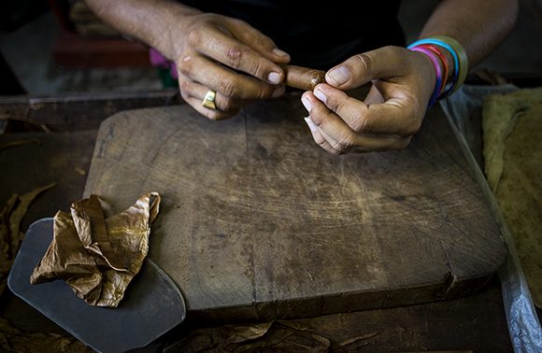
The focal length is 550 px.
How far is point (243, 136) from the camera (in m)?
0.682
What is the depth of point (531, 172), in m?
0.676
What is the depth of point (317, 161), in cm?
66.0
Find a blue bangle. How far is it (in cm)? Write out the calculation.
Location: (449, 49)
Opposite edges: (428, 38), (458, 77)
Size in pixels = √((458 - 428)² + (77 - 38)²) = 49 px
Real size ≈ 5.9 cm
Depth = focal length × real size / size in pixels = 550 × 5.9 / 49 = 66.2 cm
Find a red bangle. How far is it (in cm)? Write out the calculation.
Location: (443, 63)
Opposite edges: (431, 44), (445, 87)
Size in pixels = √((445 - 431)² + (87 - 44)²) = 45 px
Real size ≈ 5.3 cm
Depth = focal length × real size / size in pixels = 550 × 5.3 / 45 = 64.8 cm
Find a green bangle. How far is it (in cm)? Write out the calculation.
Location: (461, 60)
Opposite edges: (449, 36), (463, 81)
Size in pixels = √((463 - 449)² + (81 - 36)²) = 47 px
Real size ≈ 5.7 cm
Depth = focal length × real size / size in pixels = 550 × 5.7 / 47 = 66.7 cm
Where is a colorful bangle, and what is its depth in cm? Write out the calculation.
Location: (435, 73)
Opposite edges: (426, 49), (435, 101)
Size in pixels = √((435 - 426)² + (101 - 49)²) = 53 px
Real size ≈ 6.1 cm
Depth = focal length × real size / size in pixels = 550 × 6.1 / 53 = 63.3 cm
